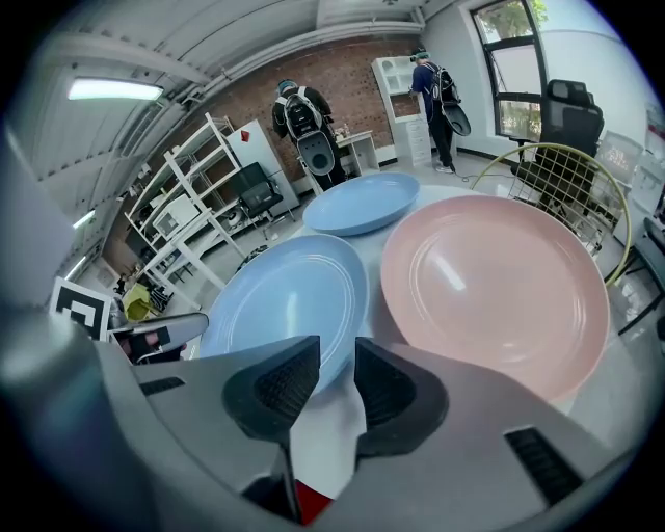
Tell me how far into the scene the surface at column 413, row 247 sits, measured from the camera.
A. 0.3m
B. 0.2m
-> B
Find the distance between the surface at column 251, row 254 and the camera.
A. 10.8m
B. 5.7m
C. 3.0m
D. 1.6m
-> D
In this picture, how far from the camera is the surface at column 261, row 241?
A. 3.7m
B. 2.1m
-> B
